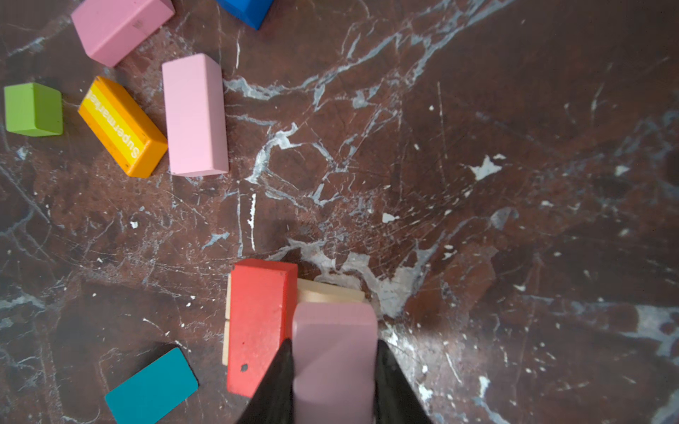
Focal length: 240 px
1. From the camera's view, would pushing the orange block at (126, 130) on its right side make it slide toward the pale pink block at (333, 329)?
1. yes
2. no
2
2. After a quarter turn counterclockwise, is the red block at (262, 280) above or below the orange block at (126, 130)?
1. below
2. above
2
3. Scanning this photo from bottom to top, which do you reach first, the pale pink block at (333, 329) or the orange block at (126, 130)?
1. the orange block
2. the pale pink block
2
4. Suppose a lens blur is added that grows stronger with distance from the camera. Which of the orange block at (126, 130) or the pale pink block at (333, 329) would be less blurred?
1. the orange block
2. the pale pink block
2
5. If pixels are streamed from the bottom row upward, does the orange block at (126, 130) arrive before the red block at (262, 280)?
1. yes
2. no
2
